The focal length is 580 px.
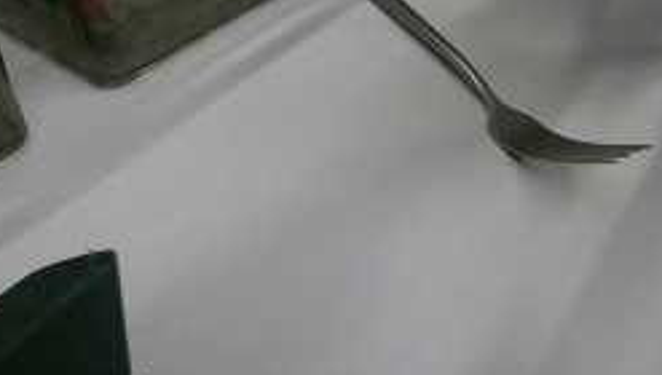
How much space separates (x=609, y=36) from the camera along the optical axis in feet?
0.941

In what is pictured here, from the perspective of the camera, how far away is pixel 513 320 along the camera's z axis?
6.48 inches

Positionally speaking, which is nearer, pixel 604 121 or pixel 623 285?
pixel 623 285

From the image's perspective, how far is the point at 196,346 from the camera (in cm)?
15.1

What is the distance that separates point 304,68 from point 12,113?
0.354 feet

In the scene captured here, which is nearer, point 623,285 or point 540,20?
point 623,285

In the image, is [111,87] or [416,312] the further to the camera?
[111,87]

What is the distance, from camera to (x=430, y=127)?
224 mm

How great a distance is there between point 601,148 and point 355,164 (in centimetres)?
8.8

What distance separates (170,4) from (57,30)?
0.040 meters

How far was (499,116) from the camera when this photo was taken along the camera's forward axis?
8.99 inches

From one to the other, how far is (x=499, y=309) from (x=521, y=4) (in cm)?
19.3

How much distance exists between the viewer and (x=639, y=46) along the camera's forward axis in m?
0.283

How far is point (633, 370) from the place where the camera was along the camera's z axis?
15.6 centimetres

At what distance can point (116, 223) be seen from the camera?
178 mm

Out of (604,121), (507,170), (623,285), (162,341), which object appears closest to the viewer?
(162,341)

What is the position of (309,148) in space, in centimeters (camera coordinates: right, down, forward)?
(-0.7, -1.3, 20.9)

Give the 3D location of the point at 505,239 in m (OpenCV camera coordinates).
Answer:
(0.057, 0.017, 0.186)

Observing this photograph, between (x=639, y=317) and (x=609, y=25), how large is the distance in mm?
181

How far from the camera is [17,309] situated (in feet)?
0.234

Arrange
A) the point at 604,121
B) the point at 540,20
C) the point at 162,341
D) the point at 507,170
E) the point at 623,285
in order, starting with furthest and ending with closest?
the point at 540,20 → the point at 604,121 → the point at 507,170 → the point at 623,285 → the point at 162,341

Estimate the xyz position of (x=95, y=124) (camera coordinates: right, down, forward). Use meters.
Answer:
(-0.082, -0.022, 0.209)
